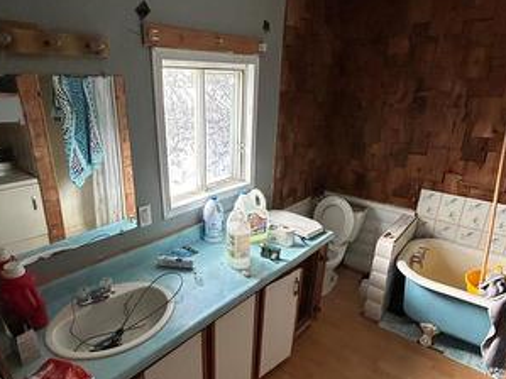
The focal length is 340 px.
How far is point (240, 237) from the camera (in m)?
1.62
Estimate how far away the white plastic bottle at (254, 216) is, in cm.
192.2
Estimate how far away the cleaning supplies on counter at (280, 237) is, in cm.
191.8
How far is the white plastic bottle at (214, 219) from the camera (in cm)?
186.4
